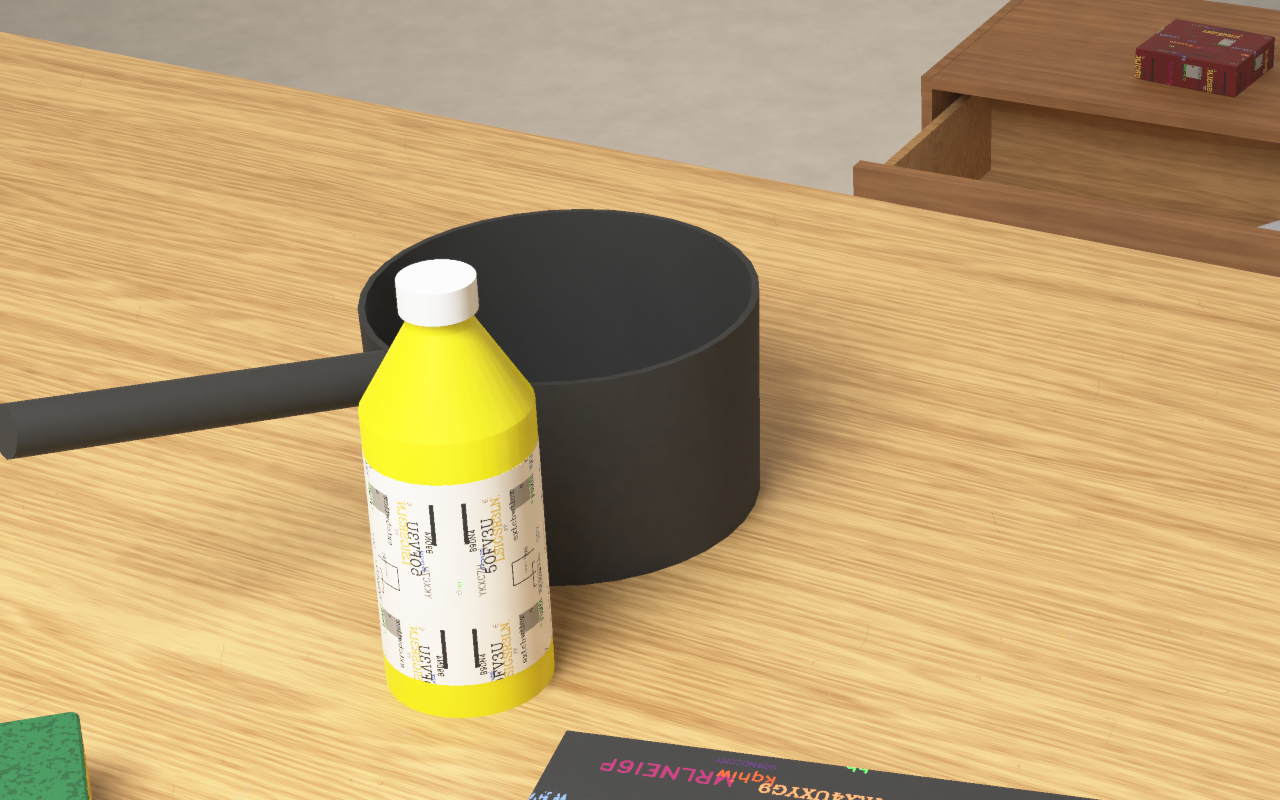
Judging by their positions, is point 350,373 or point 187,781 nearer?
point 187,781

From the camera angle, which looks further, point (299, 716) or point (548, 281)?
point (548, 281)

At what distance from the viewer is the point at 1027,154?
2.46 m

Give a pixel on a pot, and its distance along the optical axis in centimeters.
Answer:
(556, 318), 137.0 centimeters

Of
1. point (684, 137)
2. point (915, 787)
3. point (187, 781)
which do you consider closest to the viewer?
point (915, 787)

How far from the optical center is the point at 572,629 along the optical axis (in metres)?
1.22

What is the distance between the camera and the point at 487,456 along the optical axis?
1.11 metres

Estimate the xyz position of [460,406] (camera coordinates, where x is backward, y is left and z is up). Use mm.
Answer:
(-1109, 66, -2)

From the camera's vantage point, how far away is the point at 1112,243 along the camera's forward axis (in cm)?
218.2

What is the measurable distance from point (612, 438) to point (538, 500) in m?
0.08

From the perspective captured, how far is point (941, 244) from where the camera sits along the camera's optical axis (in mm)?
1521

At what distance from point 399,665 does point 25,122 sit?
2.191 ft

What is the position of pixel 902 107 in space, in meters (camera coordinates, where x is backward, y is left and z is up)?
(-3.821, -0.332, 0.370)

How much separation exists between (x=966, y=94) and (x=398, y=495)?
54.13 inches

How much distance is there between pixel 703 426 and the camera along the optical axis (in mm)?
1237

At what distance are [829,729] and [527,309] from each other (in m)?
0.30

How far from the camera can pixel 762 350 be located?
1427 mm

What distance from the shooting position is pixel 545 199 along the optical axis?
5.229ft
